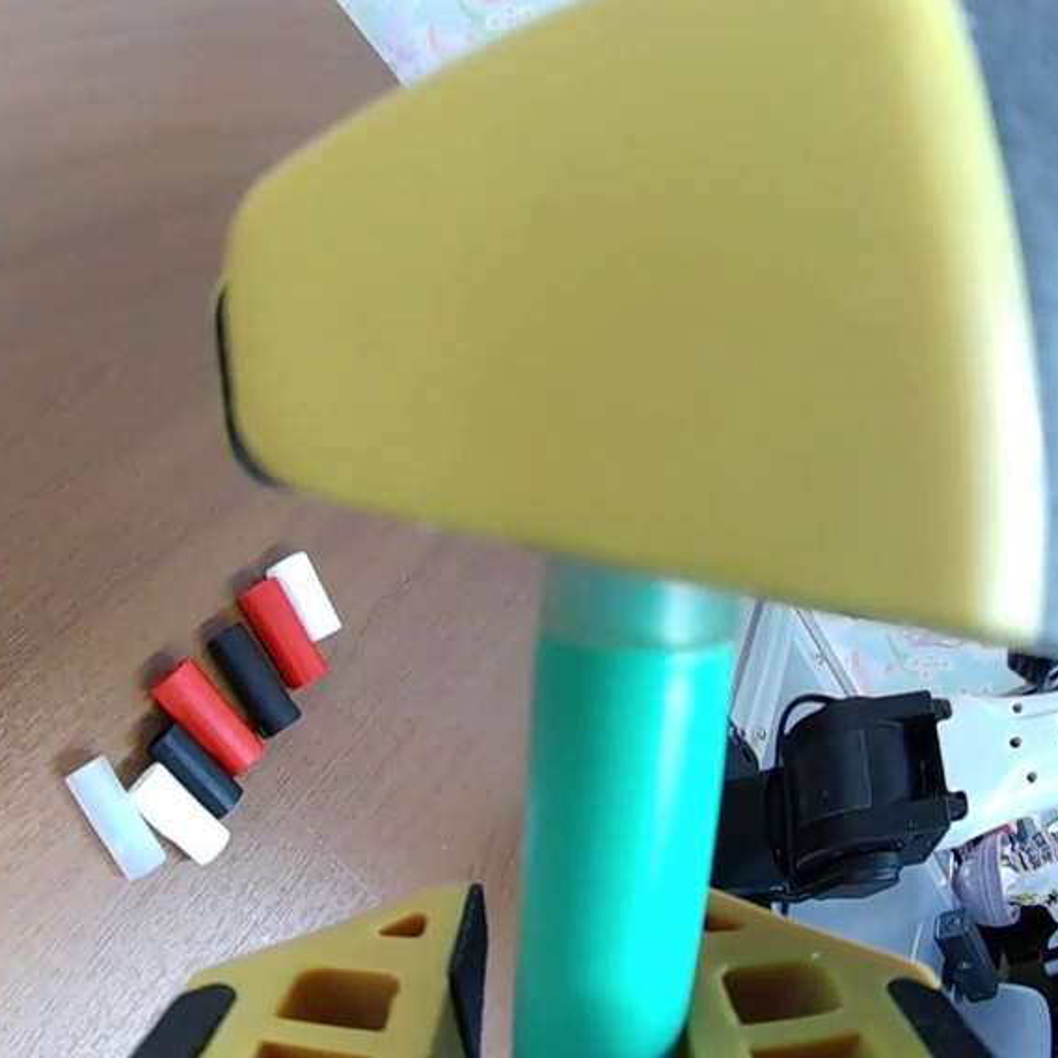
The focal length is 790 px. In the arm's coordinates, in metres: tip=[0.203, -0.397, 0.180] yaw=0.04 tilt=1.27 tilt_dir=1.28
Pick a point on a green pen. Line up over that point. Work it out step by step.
Green pen: pixel (621, 800)
Where the gripper would land: (151, 919)
Offset right in the picture ≈ -0.036 m, after correcting for the viewing angle (in raw pixels, the point is right of the landing spot)
Offset up in the picture ≈ -0.001 m
Picture right, in the arm's axes = (cos(yaw), sin(yaw)) = (cos(0.04), sin(0.04)) = (0.999, 0.040)
Picture up, in the arm's axes = (-sin(yaw), cos(yaw)) = (-0.040, 0.999)
Move = offset right × picture right + offset up × picture up = -0.036 × (0.999, 0.040) + (-0.001) × (-0.040, 0.999) = (-0.036, -0.002) m
Target = tip + move = (0.203, -0.397) + (-0.036, -0.002) = (0.167, -0.399) m
Distance to move = √((-0.036)² + (-0.002)²) = 0.036 m
Lined up to begin with (within 0.02 m)? 0.036 ≥ 0.02, so no
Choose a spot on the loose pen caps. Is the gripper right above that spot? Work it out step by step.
Loose pen caps: pixel (207, 716)
Where the gripper would land: (151, 919)
Offset right in the picture ≈ 0.004 m
Offset up in the picture ≈ 0.067 m
Picture right, in the arm's axes = (cos(yaw), sin(yaw)) = (cos(0.04), sin(0.04)) = (0.999, 0.040)
Picture up, in the arm's axes = (-sin(yaw), cos(yaw)) = (-0.040, 0.999)
Move = offset right × picture right + offset up × picture up = 0.004 × (0.999, 0.040) + 0.067 × (-0.040, 0.999) = (0.001, 0.067) m
Target = tip + move = (0.203, -0.397) + (0.001, 0.067) = (0.204, -0.330) m
Distance to move = √(0.001² + 0.067²) = 0.067 m
Lined up (within 0.02 m)? 0.067 ≥ 0.02, so no
